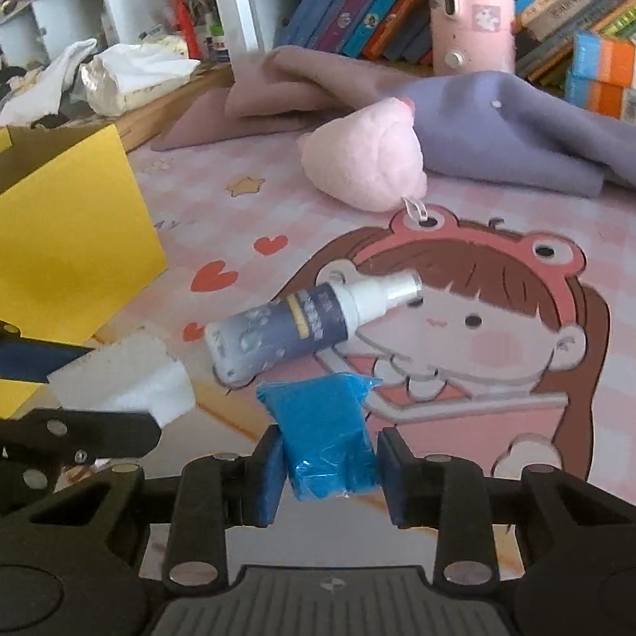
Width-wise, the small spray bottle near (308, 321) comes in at 3 cm.
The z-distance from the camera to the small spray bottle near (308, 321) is 23 cm.
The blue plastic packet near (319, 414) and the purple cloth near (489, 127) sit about 29 cm from each other.
